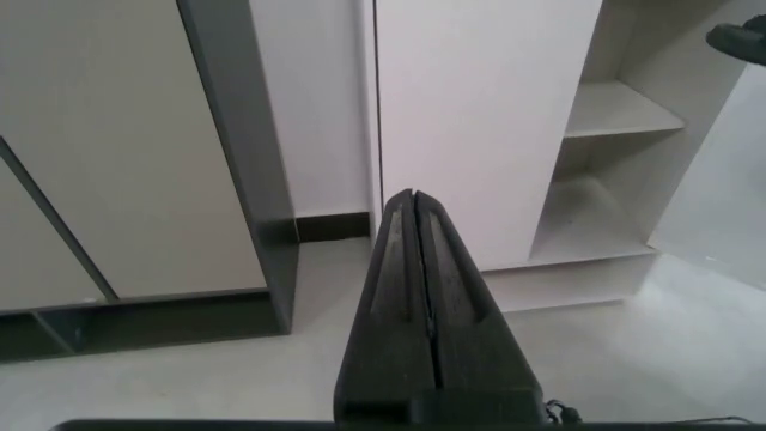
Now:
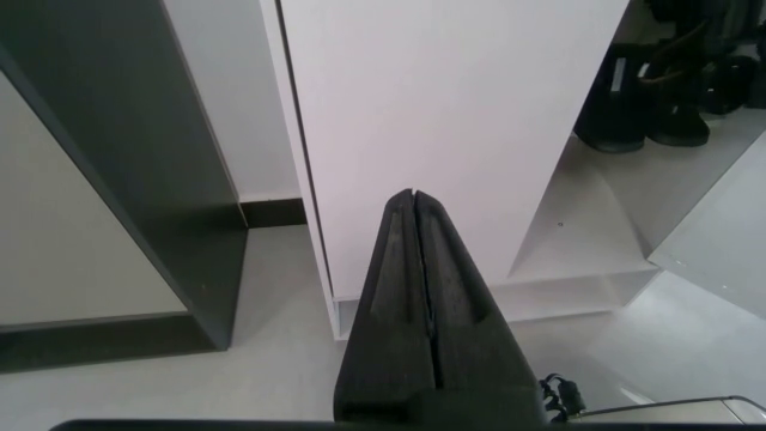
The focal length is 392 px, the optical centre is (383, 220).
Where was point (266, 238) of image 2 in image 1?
[315, 251]
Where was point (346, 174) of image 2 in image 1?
[406, 156]
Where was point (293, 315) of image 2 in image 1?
[344, 309]
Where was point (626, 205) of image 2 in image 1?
[623, 204]
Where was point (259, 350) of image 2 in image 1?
[316, 336]
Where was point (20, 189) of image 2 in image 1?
[177, 168]
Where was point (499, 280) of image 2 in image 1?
[521, 262]
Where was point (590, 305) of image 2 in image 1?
[603, 294]
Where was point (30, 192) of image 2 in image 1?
[183, 170]
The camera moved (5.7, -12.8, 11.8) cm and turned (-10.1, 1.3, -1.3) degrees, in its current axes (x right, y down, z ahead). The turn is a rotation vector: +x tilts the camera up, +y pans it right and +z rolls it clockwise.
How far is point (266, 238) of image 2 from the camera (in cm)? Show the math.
In image 1: (315, 251)
Lens distortion: small
Without the rotation = (315, 251) rotated by (10.1, -1.3, 1.3) degrees = (306, 180)
Disparity in y = 180 - 238 = -58 px
Pixels from centre = 180 - 220 = -40 px
Depth = (focal length × move down - pixels from centre × move ahead) / disparity = (392 × (-12.8) - (-40) × 11.8) / (-58) = (-5017.6 - (-472)) / (-58) = -4545.6 / (-58) = 78.4 cm
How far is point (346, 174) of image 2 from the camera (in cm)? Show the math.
In image 1: (406, 156)
Lens distortion: small
Without the rotation = (406, 156) rotated by (10.1, -1.3, 1.3) degrees = (400, 83)
Disparity in y = 83 - 174 = -91 px
Pixels from centre = 83 - 220 = -137 px
Depth = (focal length × move down - pixels from centre × move ahead) / disparity = (392 × (-12.8) - (-137) × 11.8) / (-91) = (-5017.6 - (-1616.6)) / (-91) = -3401 / (-91) = 37.4 cm
